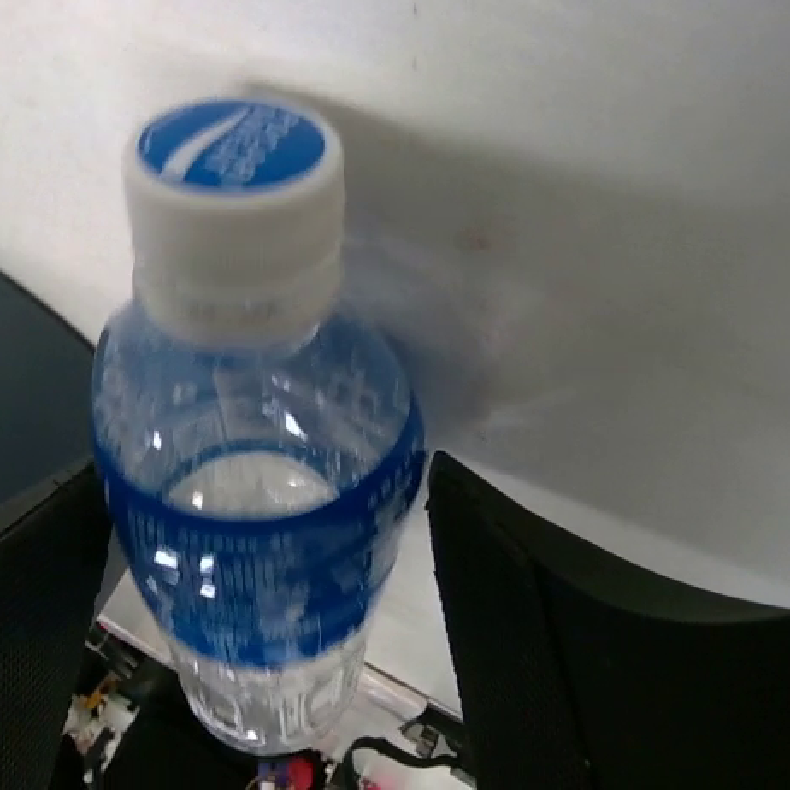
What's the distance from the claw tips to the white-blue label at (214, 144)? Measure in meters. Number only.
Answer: 0.075
